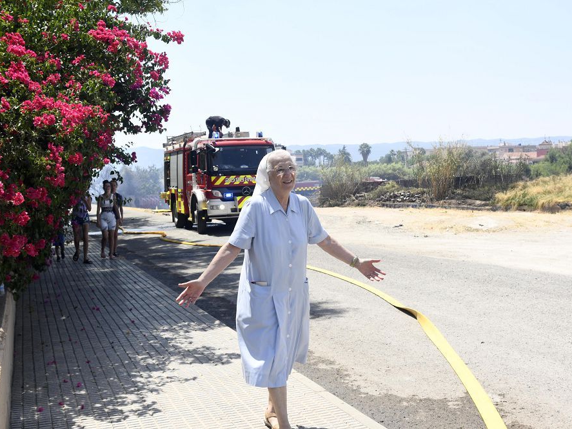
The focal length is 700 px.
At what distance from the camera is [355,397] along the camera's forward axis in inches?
224

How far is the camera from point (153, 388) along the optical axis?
5646 mm

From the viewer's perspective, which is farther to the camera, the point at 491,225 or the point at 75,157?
the point at 491,225

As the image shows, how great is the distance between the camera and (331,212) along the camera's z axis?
3000 cm

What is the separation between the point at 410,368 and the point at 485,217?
1866 centimetres

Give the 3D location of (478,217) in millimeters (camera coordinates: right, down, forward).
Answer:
(6677, 112, 24135)

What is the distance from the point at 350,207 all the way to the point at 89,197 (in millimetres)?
21285

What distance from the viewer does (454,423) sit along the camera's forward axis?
5.03 metres

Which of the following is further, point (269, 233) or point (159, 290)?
point (159, 290)

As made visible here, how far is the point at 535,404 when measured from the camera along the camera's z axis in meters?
5.36

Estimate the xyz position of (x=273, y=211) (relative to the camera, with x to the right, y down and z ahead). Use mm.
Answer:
(-85, -17, 4605)

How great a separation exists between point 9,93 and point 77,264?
23.4 feet

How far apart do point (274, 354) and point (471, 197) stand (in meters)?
26.8

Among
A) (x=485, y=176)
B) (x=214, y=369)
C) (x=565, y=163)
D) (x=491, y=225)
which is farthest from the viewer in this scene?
(x=565, y=163)

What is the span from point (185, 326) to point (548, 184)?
2381 cm

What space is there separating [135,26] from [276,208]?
36.7 ft

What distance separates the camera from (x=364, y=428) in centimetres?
464

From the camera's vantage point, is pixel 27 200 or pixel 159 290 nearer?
pixel 27 200

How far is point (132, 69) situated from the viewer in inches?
437

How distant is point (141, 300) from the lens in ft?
32.4

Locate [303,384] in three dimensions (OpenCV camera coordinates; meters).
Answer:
(0.14, 1.40, 5.71)

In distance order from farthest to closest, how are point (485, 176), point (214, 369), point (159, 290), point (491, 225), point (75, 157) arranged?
point (485, 176)
point (491, 225)
point (159, 290)
point (75, 157)
point (214, 369)

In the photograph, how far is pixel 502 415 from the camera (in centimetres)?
513
